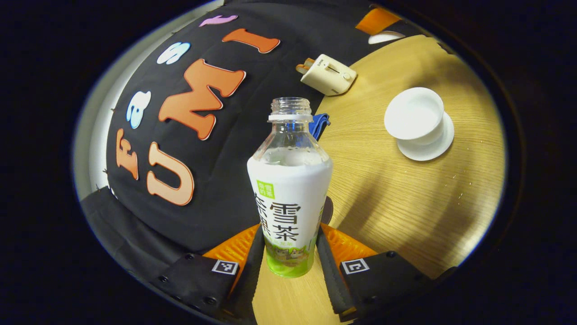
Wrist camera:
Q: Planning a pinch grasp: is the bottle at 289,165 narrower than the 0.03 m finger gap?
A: no
